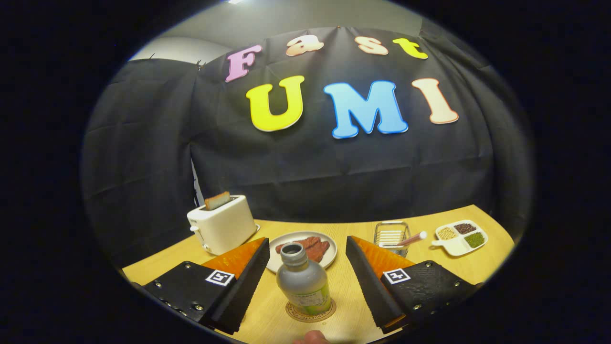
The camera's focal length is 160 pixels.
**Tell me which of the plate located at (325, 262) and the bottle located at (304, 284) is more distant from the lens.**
The plate.

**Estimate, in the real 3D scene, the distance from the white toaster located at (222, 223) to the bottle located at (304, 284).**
0.373 m.

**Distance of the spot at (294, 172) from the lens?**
0.644 m.

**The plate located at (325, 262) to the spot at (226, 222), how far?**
0.317 m.

